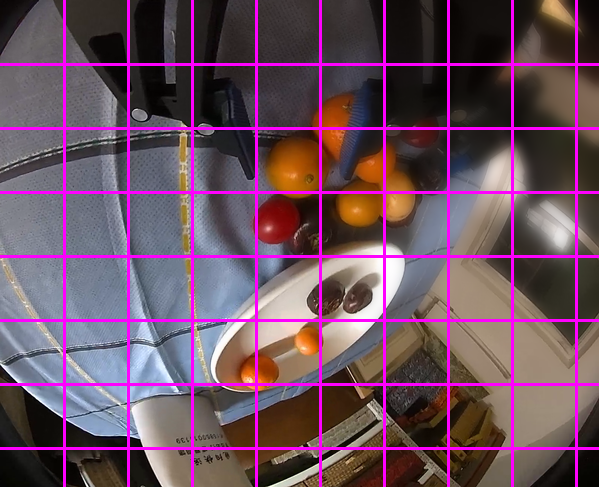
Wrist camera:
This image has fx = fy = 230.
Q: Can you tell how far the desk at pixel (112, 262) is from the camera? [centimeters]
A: 11.2 cm
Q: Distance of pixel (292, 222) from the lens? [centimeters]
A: 14.8 cm
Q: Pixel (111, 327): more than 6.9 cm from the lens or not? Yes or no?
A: yes
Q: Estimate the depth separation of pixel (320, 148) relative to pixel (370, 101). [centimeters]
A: 5.8 cm
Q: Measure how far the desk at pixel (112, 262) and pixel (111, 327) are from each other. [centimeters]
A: 7.1 cm
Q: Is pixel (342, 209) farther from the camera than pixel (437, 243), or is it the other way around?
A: pixel (437, 243)
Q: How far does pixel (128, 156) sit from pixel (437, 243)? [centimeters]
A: 49.9 cm
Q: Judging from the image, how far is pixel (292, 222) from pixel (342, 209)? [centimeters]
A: 4.6 cm
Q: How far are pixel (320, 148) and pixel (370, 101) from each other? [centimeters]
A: 5.9 cm
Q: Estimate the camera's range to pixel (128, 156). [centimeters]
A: 9.1 cm
